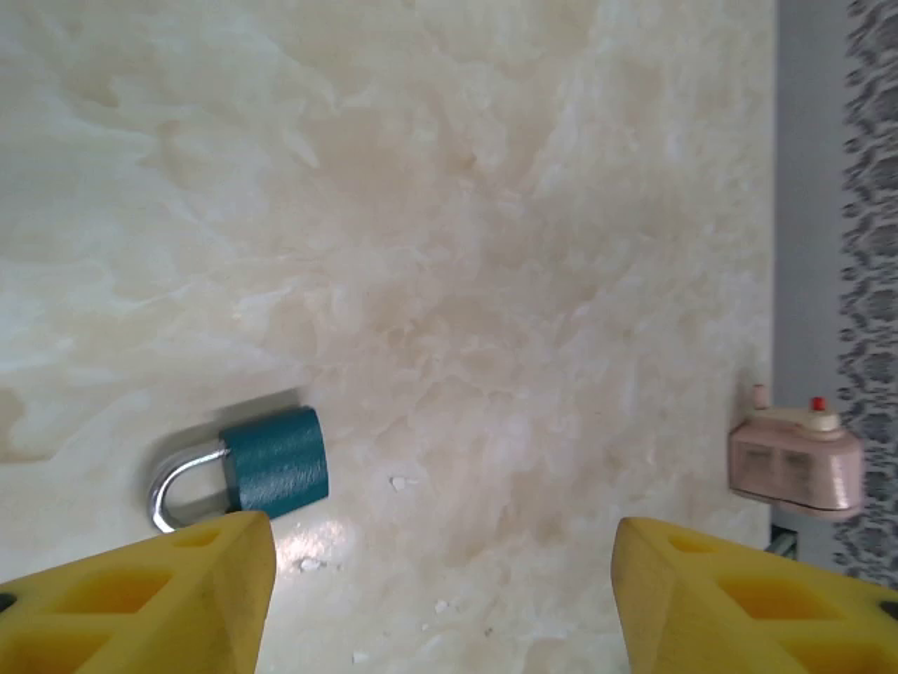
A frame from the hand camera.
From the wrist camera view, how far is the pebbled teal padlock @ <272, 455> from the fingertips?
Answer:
Around 12 cm to the pebbled teal padlock @ <272, 455>.
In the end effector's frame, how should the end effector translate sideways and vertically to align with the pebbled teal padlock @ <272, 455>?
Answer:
To center the pebbled teal padlock @ <272, 455> on the tool axis, the gripper moves 6 cm left and 5 cm down.
